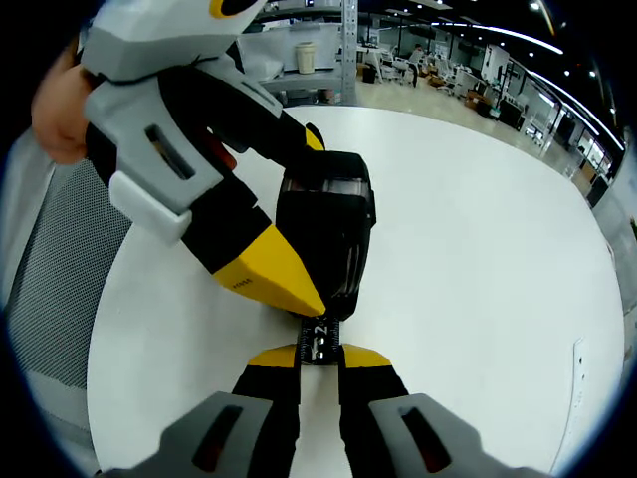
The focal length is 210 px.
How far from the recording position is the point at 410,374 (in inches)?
4.46

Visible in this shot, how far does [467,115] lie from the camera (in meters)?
2.41

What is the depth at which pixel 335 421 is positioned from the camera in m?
0.10

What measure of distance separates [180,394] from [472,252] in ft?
0.91

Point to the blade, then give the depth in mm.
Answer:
(318, 340), 112 mm

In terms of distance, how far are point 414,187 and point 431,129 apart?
0.19 meters

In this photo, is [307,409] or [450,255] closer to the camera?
[307,409]

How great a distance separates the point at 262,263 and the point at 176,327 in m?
0.13

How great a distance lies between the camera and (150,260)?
6.49 inches

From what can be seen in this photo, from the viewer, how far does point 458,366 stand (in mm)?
111

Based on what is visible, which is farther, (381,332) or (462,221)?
(462,221)

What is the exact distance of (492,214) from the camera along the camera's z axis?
0.19 meters

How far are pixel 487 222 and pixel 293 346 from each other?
23.0 centimetres

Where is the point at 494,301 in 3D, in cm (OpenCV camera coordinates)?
(15.1, 4.9, 13.6)

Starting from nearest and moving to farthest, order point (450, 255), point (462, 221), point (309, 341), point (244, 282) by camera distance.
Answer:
point (244, 282), point (309, 341), point (450, 255), point (462, 221)

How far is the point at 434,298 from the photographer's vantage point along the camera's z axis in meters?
0.14

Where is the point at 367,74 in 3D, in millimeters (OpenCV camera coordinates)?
(827, -3136, 2847)

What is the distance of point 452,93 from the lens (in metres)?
2.96
